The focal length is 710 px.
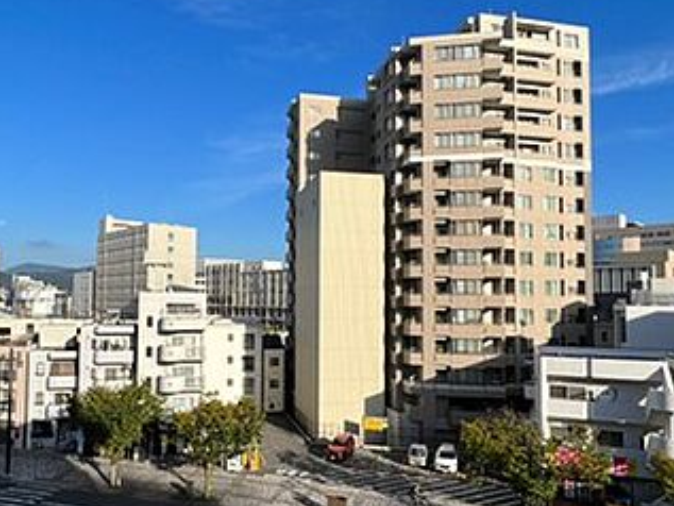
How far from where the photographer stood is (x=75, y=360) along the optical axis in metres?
56.4

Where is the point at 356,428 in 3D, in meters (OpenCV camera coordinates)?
(1.59, 15.10, 60.81)

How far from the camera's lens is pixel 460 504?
39.8m

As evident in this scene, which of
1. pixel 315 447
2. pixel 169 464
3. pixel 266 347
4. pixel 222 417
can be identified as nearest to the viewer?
pixel 222 417

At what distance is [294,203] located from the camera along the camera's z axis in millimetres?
78958

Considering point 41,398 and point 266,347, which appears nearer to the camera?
point 41,398

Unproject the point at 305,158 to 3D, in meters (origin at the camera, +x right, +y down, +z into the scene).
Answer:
(-3.57, -10.29, 78.07)

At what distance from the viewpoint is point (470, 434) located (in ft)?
125

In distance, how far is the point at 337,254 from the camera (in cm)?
6139

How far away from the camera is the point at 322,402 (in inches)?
2362

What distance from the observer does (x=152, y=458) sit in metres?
51.7

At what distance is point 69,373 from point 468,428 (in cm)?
3363

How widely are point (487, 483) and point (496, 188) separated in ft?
80.6

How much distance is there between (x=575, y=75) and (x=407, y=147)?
1626cm

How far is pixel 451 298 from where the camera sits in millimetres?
59134

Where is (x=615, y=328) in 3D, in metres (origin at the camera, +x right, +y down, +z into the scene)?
(21.13, 5.81, 55.41)

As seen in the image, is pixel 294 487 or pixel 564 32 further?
pixel 564 32

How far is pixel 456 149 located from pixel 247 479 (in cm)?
3240

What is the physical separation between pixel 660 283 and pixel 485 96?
21.2 metres

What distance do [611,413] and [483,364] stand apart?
14.5m

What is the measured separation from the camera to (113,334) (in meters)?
57.7

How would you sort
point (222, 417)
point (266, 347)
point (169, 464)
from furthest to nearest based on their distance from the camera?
point (266, 347)
point (169, 464)
point (222, 417)
